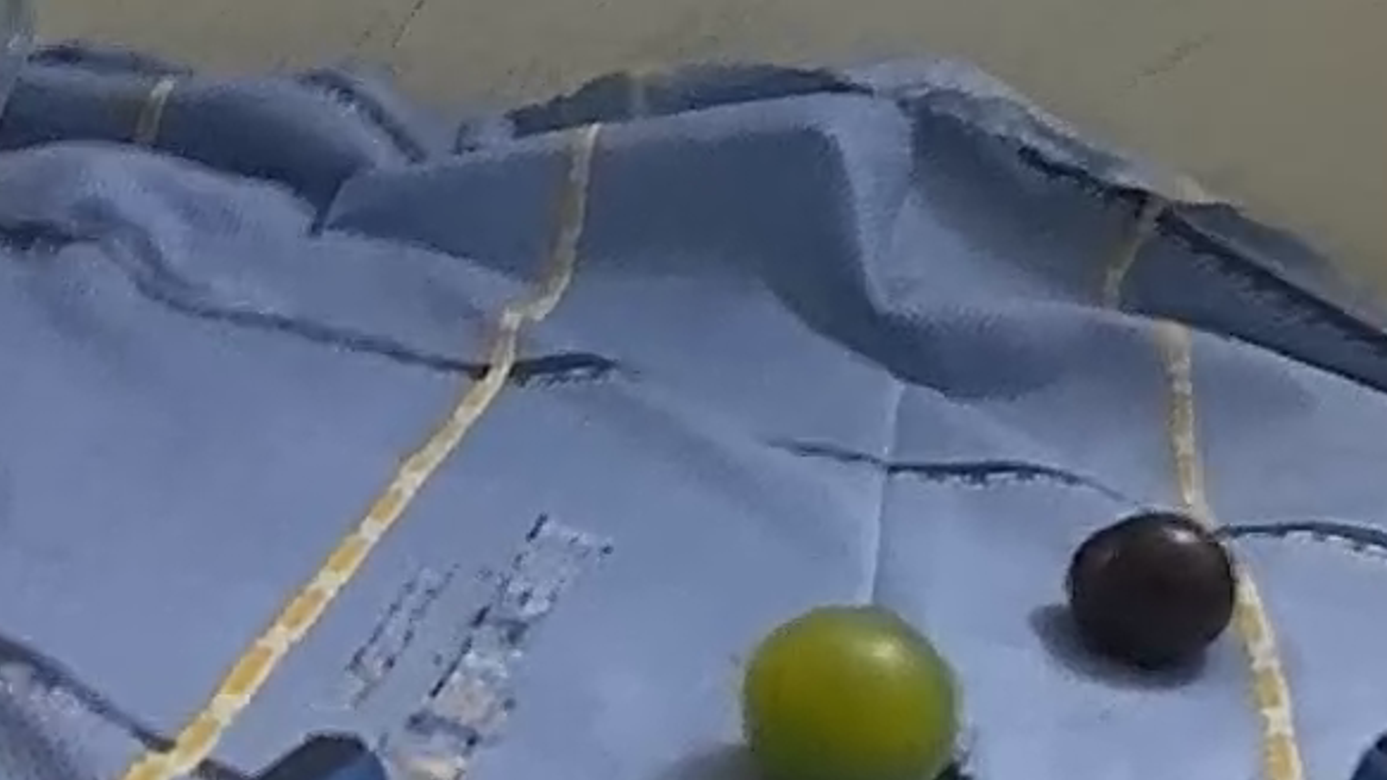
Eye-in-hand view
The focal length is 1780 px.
Prompt: Moving the dark plum toward the green fruit located at (845, 709): is that a move to the left or to the right in this view?
A) left
B) right
Response: A

Prompt: If the fingers spread to 7 centimeters, is the dark plum narrow enough for them?
A) No
B) Yes
Response: B

